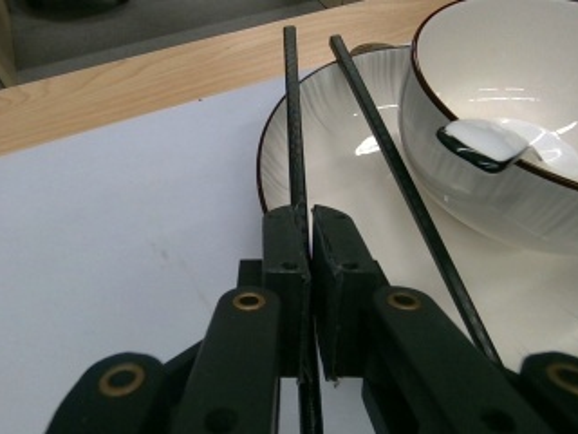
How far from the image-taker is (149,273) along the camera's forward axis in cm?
16.8

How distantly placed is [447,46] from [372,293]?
0.133m

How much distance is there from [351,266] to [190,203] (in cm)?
12.9

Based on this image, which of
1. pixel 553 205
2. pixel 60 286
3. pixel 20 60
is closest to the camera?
pixel 553 205

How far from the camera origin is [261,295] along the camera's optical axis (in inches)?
2.81

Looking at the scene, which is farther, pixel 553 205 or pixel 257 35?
pixel 257 35

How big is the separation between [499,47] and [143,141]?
0.179 m

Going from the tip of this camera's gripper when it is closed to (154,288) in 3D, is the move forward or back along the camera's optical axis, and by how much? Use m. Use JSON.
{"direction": "forward", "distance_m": 0.050}

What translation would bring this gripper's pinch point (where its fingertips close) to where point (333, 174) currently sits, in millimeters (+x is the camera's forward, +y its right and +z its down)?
(80, 19, -28)

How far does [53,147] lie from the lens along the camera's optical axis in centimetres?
20.9

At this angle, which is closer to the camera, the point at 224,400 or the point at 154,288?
the point at 224,400

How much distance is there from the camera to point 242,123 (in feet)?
0.735

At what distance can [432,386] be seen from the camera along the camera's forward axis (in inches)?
2.05

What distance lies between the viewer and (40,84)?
271mm

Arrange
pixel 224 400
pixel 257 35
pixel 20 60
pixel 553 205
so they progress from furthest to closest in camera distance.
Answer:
pixel 20 60 → pixel 257 35 → pixel 553 205 → pixel 224 400

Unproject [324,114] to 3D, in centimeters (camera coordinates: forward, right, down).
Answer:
(20.6, 1.8, -5.3)

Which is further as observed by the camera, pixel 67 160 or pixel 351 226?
pixel 67 160

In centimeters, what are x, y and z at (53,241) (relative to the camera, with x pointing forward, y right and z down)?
(17.5, -11.0, 1.1)

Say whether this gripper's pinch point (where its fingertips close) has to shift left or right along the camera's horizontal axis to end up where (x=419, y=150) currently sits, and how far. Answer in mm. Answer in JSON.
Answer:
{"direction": "right", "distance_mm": 45}

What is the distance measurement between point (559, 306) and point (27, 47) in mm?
1586

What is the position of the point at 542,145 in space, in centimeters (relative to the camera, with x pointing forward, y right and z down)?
(18.1, 11.2, -3.2)

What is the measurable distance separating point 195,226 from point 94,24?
1.482 meters

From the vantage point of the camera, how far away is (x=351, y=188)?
0.190m

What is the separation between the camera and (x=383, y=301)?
7.0 cm

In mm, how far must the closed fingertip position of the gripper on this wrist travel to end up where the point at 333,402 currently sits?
64

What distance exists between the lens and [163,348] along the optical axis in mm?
150

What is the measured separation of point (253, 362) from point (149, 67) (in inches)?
11.17
